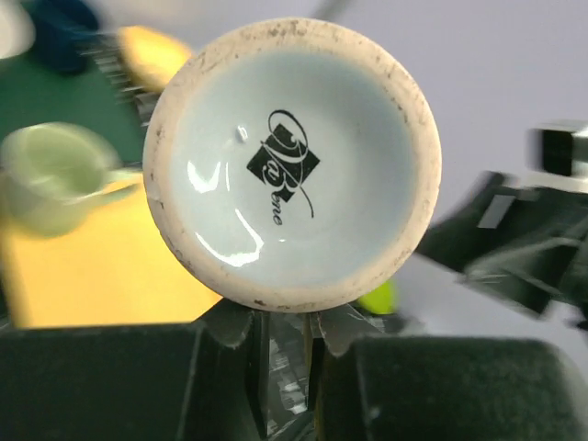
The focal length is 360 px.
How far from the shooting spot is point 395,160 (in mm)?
79

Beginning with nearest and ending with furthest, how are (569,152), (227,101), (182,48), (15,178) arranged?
(227,101) → (569,152) → (15,178) → (182,48)

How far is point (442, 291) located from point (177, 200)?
81.9 cm

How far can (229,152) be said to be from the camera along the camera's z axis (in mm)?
83

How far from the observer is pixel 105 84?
0.55 meters

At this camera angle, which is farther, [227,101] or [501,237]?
[501,237]

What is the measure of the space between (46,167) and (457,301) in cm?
78.2

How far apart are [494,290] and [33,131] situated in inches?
16.28

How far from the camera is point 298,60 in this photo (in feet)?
0.24

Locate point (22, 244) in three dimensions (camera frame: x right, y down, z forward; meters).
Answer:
(-0.276, 0.021, 0.358)

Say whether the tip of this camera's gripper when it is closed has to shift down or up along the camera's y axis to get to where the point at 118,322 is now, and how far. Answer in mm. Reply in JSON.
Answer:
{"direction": "down", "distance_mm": 87}

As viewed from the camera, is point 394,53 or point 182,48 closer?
point 182,48

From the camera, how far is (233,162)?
84 millimetres

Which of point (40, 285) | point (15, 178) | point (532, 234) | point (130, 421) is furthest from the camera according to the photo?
point (40, 285)

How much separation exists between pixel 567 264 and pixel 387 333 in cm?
24.8

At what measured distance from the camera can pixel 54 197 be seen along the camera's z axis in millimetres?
323

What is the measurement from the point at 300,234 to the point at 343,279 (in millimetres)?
15

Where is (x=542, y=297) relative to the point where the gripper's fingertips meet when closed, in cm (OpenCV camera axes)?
(18.1, 3.4, 10.7)

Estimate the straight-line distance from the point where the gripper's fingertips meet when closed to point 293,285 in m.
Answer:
0.07

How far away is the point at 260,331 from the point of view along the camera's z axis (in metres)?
0.09

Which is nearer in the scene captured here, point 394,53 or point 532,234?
point 532,234

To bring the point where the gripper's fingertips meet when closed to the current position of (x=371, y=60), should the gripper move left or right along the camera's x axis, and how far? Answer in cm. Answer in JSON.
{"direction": "right", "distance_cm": 1.7}

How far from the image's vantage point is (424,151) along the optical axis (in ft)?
0.25

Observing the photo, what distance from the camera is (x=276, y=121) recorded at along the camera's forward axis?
3.16 inches

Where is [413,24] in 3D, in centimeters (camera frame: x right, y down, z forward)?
(24.9, -41.9, 74.5)

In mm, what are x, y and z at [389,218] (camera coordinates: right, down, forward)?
(21, -1, 82)
